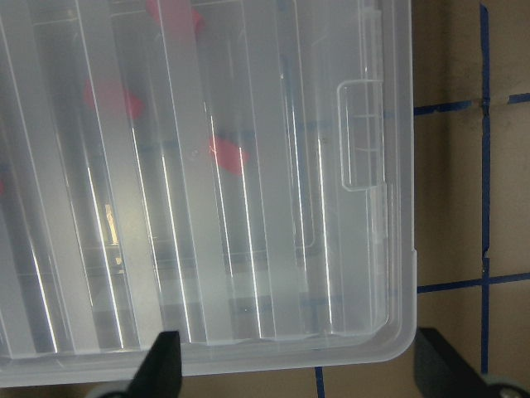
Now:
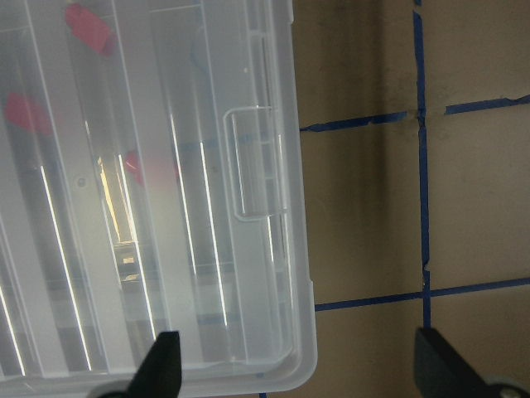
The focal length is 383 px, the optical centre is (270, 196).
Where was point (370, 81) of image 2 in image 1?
[437, 70]
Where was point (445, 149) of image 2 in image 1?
[508, 137]
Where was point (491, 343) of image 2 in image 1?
out of view
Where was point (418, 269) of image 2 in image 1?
[478, 256]
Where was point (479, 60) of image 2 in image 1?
out of view
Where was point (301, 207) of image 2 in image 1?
[410, 176]
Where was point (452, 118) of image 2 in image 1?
[515, 107]
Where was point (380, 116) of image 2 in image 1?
[446, 104]
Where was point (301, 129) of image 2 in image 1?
hidden
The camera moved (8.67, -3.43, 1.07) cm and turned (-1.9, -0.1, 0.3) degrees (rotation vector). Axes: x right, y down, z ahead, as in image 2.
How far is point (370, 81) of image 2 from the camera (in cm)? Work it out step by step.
Same point in image 1: (437, 70)
Lens distortion: small
Without the rotation = (437, 70) rotated by (1.9, 0.1, -0.3) degrees = (439, 55)
Disparity in x = 439 - 370 = 69 px
Pixels from centre = 439 - 270 = 169 px
Depth = (focal length * move right - pixels from centre * move ahead) / disparity = (383 * 8.67 - 169 * 1.07) / 69 = (3320.61 - 180.83) / 69 = 3139.78 / 69 = 45.5 cm
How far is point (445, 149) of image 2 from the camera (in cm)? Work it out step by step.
Same point in image 1: (508, 137)
Lens distortion: small
Without the rotation = (508, 137) rotated by (1.9, 0.1, -0.3) degrees = (510, 123)
Disparity in x = 510 - 445 = 65 px
Pixels from centre = 510 - 270 = 240 px
Depth = (focal length * move right - pixels from centre * move ahead) / disparity = (383 * 8.67 - 240 * 1.07) / 65 = (3320.61 - 256.8) / 65 = 3063.81 / 65 = 47.1 cm
